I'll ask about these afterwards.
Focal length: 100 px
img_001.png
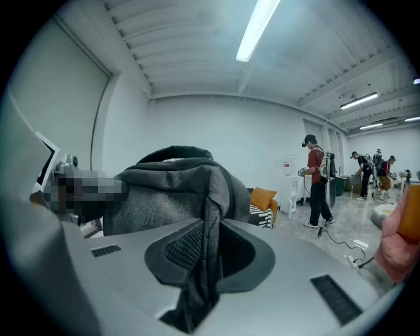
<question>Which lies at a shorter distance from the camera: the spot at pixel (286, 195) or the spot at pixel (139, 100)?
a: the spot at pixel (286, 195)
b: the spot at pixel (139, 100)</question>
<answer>b</answer>
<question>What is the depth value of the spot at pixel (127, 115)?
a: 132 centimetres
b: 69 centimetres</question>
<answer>a</answer>
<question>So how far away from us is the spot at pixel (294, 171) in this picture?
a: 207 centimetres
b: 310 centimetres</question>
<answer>a</answer>
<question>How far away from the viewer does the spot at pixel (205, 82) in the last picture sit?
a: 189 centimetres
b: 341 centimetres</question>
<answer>a</answer>
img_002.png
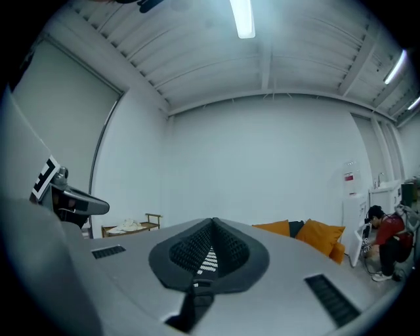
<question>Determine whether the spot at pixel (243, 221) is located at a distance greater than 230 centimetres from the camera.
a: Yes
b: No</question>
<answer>b</answer>
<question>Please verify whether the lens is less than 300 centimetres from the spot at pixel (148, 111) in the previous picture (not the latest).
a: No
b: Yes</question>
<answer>b</answer>
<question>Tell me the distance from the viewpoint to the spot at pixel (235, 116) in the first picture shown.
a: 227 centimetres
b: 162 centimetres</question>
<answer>a</answer>
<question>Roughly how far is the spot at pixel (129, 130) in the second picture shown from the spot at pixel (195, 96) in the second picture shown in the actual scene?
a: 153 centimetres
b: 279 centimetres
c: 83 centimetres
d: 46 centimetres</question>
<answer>a</answer>
